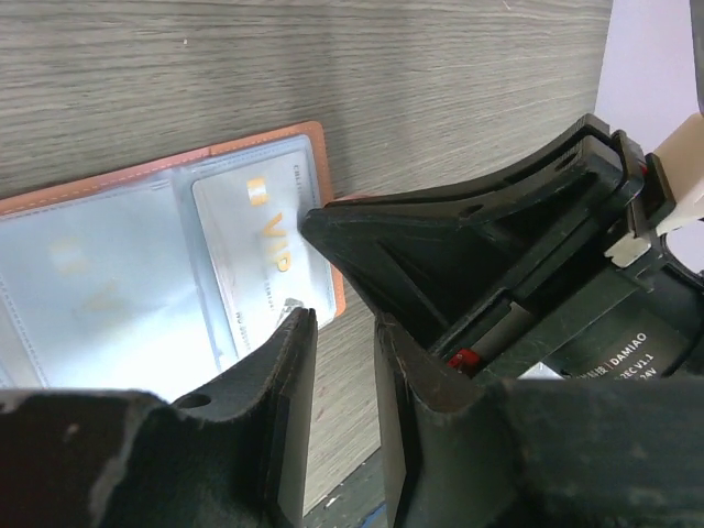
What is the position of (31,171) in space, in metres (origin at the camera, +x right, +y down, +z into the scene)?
(-0.095, -0.028, 0.126)

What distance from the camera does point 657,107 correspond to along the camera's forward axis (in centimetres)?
46.9

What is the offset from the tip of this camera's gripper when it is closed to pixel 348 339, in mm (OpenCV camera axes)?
(0, 25, 109)

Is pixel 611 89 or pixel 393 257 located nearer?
pixel 393 257

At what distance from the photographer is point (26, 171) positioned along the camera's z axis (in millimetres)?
125

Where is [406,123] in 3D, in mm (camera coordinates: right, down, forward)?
(30, -81, 246)

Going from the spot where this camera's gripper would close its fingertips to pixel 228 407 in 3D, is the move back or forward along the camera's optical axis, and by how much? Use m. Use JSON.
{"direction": "back", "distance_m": 0.082}

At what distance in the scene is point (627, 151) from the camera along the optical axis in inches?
5.43

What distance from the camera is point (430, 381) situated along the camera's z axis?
0.083 metres

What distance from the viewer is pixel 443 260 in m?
0.161

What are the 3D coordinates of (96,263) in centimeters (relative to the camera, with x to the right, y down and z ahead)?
(-8.7, -0.1, 14.5)

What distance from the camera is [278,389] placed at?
7.9cm

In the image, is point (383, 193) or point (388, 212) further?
point (383, 193)

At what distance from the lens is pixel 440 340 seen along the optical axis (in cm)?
16.3

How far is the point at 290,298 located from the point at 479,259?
0.315 feet

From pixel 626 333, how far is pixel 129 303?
17.0 centimetres

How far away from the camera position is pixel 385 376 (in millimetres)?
104

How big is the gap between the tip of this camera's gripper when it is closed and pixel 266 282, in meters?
0.062

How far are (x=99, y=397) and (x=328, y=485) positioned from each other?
0.282 meters

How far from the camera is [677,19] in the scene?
435 mm

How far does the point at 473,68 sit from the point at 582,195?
19.5cm

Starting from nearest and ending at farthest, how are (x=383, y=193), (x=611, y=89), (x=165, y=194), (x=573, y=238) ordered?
(x=573, y=238) → (x=165, y=194) → (x=383, y=193) → (x=611, y=89)

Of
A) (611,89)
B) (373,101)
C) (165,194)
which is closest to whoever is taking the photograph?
(165,194)

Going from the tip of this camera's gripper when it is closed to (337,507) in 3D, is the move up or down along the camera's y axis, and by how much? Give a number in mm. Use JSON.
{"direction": "down", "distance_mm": 148}

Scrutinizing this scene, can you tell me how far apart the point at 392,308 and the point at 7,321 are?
133 millimetres

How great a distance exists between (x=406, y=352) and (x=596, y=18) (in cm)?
46.4

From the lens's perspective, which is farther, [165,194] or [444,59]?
[444,59]
